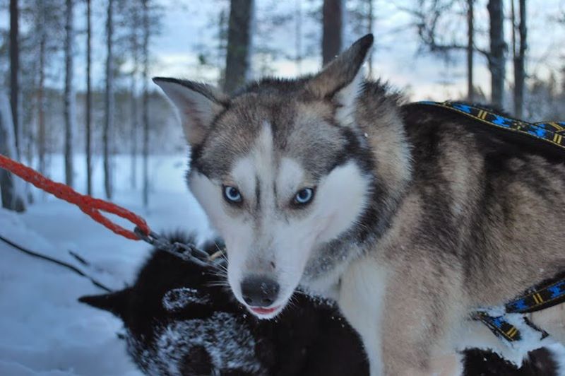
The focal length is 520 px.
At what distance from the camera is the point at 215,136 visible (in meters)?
2.23

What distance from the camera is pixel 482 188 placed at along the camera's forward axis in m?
2.23

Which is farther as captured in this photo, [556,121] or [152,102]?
[152,102]

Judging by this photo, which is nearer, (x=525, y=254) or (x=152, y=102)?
(x=525, y=254)

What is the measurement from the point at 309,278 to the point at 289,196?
497mm

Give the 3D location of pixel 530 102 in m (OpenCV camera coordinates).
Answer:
(6.88, -2.36, 14.32)

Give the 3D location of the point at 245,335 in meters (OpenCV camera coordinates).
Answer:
(-0.20, 0.78, 2.74)

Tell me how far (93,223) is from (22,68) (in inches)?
749

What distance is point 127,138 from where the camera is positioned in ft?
181

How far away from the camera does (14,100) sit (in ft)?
36.8

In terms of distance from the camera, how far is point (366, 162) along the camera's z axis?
84.7 inches

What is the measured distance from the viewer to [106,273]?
436cm

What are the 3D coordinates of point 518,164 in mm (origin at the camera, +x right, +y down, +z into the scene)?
(1029, -103, 2256)

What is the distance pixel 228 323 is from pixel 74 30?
17.9m

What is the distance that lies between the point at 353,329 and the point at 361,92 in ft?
4.07

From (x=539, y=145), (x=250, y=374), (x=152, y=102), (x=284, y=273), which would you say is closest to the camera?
(x=284, y=273)

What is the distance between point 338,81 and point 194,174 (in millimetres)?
750

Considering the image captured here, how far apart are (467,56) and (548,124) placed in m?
13.5

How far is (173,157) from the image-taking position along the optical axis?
6012 cm

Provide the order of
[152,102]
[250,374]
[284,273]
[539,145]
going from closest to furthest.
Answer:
[284,273] < [539,145] < [250,374] < [152,102]

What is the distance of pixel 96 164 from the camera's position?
44344mm

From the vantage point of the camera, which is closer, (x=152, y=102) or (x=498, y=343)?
(x=498, y=343)

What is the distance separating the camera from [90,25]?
2033 cm
